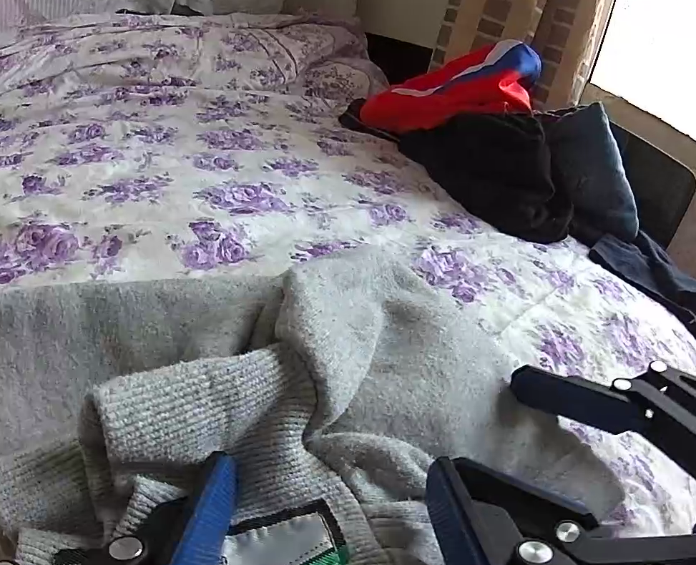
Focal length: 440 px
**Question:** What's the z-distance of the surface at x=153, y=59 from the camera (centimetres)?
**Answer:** 57.6

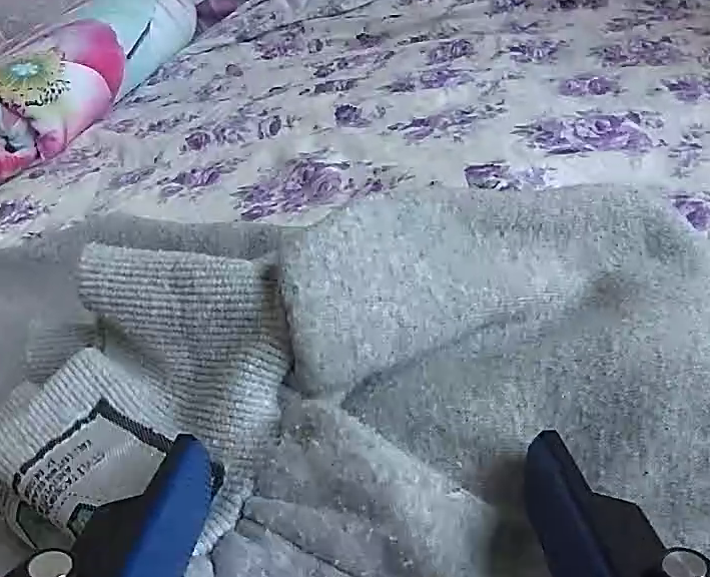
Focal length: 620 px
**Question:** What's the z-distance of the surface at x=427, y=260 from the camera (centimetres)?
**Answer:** 15.0

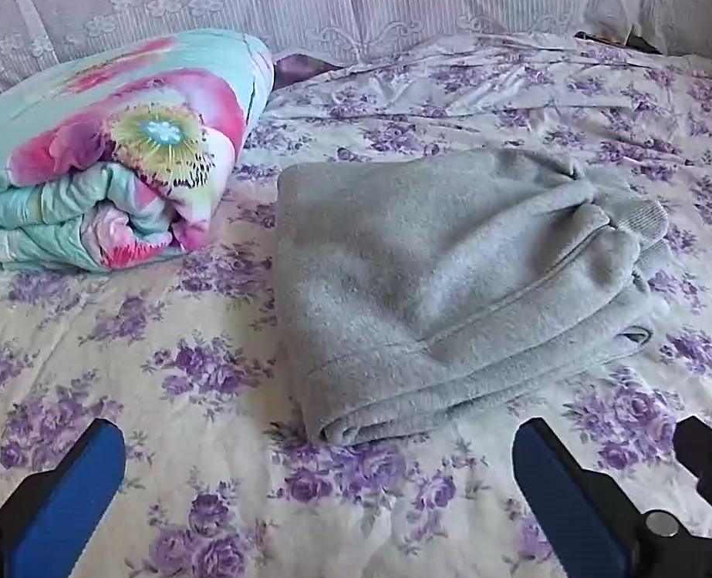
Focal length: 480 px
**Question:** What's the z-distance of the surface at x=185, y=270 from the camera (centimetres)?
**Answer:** 32.8

